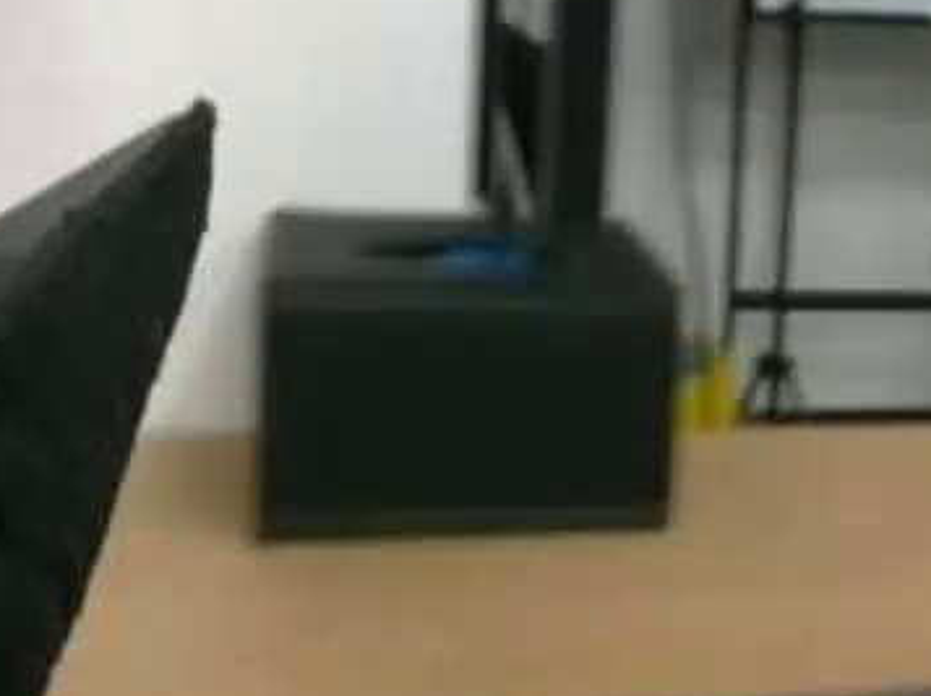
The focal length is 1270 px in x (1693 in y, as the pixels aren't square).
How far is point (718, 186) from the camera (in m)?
2.935
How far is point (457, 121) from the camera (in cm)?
71.8
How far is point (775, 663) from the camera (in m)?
0.536
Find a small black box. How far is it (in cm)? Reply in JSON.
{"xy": [470, 381], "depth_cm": 59.9}
